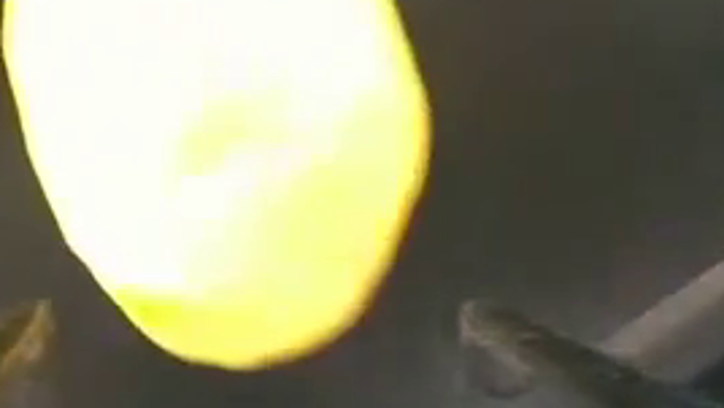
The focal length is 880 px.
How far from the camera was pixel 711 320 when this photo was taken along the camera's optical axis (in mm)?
232

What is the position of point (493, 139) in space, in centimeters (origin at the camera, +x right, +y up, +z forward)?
(2.4, 1.3, 17.7)

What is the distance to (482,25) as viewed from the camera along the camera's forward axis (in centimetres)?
16.2

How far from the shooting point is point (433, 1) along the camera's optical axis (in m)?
0.15

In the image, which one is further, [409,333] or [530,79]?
[409,333]

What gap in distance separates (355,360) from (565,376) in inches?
4.17

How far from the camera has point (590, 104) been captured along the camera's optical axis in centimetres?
18.5

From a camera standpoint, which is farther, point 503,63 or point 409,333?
point 409,333

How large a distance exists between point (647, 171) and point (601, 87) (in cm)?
2.9

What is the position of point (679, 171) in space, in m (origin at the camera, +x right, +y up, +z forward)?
(0.068, 0.007, 0.209)

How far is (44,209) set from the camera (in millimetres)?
138

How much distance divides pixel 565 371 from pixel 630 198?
0.406 feet

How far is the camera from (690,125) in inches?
7.98

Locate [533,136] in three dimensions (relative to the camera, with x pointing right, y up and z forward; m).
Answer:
(0.032, 0.013, 0.182)

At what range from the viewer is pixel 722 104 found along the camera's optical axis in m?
0.20

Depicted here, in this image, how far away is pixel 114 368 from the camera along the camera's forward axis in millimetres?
162

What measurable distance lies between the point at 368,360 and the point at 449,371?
0.02 meters

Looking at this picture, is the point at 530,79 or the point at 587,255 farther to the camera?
the point at 587,255

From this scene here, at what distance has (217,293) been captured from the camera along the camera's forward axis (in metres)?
0.10

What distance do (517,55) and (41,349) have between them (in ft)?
0.36

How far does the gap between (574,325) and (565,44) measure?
7.4cm
